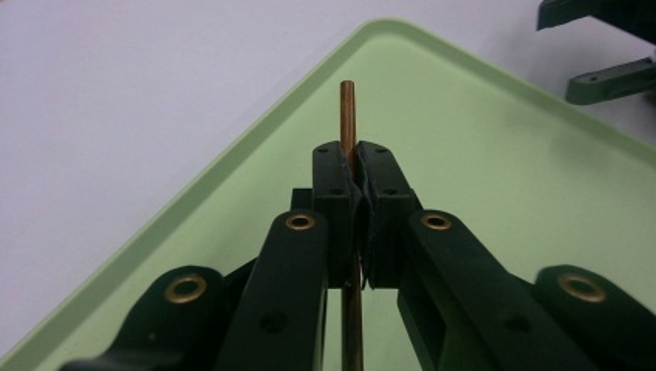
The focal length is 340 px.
Is it the spot at pixel (177, 254) or the spot at pixel (474, 186) that's farther from the camera? -> spot at pixel (474, 186)
Is it the spot at pixel (322, 220) or the spot at pixel (477, 183) that's farther from the camera? -> spot at pixel (477, 183)
Is it the spot at pixel (109, 292) or the spot at pixel (237, 283) that's farther from the camera? -> spot at pixel (109, 292)
How far does the camera sit from the spot at pixel (39, 243)? In cm, please. Leave out the unit. -> 16.6
How far is the spot at pixel (237, 283) located from the spot at pixel (109, 292)? In cm, please. Leave out the unit. -> 12.3
The spot at pixel (477, 183) and the spot at pixel (177, 254): distance? In cm, please. Leave out the unit. -> 18.6
